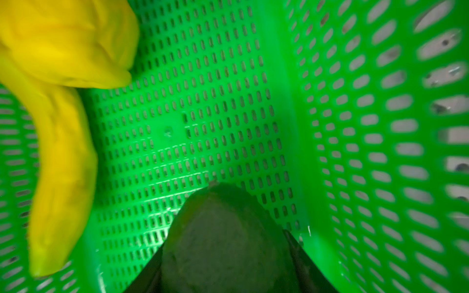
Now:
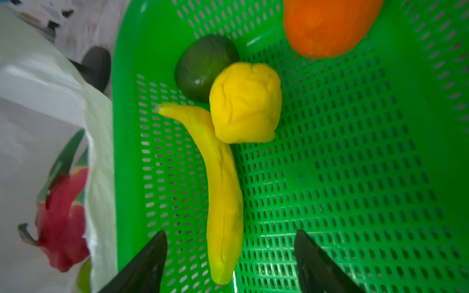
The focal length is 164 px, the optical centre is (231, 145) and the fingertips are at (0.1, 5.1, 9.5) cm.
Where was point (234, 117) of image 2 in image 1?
[21, 29]
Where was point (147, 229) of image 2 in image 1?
out of view
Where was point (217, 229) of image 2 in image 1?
[41, 205]
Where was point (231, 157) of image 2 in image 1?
[77, 108]
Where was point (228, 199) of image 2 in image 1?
[64, 164]
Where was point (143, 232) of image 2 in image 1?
out of view
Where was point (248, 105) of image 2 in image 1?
[41, 10]
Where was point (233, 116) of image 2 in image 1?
[18, 27]
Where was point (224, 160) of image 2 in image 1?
[62, 111]
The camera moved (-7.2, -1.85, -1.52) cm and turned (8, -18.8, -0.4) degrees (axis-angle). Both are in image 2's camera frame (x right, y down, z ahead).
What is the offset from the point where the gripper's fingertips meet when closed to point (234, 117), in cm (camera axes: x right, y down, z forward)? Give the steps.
Same point in image 1: (21, 29)
Lens distortion: small
With the camera's turn undone = (21, 29) rotated by (-8, 18.8, 0.4) degrees = (132, 83)
Shift in x = 132 − 234 = -102 px
Pixels from centre = 132 − 231 = -99 px
Depth = (focal length × move right − pixels from centre × move ahead) ÷ shift = (164 × (-7.2) − (-99) × (-1.52)) ÷ (-102) = (-1180.8 − 150.48) ÷ (-102) = -1331.28 ÷ (-102) = 13.1 cm
Right of the camera = (x − centre x) × depth ÷ focal length = (234 − 231) × 13.1 ÷ 164 = 0.2 cm
Down from the camera = (y − centre y) × depth ÷ focal length = (117 − 145) × 13.1 ÷ 164 = -2.2 cm
From the fingertips = (right, down, depth) − fingertips = (0.2, -2.2, 13.1) − (0.1, 5.1, 9.5) = (0.1, -7.3, 3.6) cm
If I closed now, would that point be between the fingertips? no
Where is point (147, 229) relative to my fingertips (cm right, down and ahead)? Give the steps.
Same point in image 1: out of view, so can't triangulate
Depth ≈ 13.2 cm
Right of the camera ≈ -6.8 cm
Down from the camera ≈ 6.3 cm
From the fingertips = (right, down, depth) − fingertips = (-6.8, 6.3, 13.2) − (0.1, 5.1, 9.5) = (-6.9, 1.2, 3.7) cm
If I closed now, would that point be between the fingertips? no
